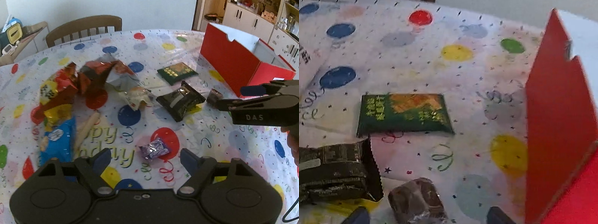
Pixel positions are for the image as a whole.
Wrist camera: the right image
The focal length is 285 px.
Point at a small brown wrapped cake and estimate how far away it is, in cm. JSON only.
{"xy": [419, 201], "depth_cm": 18.2}
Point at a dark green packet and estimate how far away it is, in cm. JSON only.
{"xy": [407, 114], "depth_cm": 25.5}
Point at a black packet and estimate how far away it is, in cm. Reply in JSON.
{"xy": [332, 173], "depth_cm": 19.0}
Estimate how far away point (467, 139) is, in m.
0.256
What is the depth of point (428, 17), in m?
0.431
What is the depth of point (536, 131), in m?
0.241
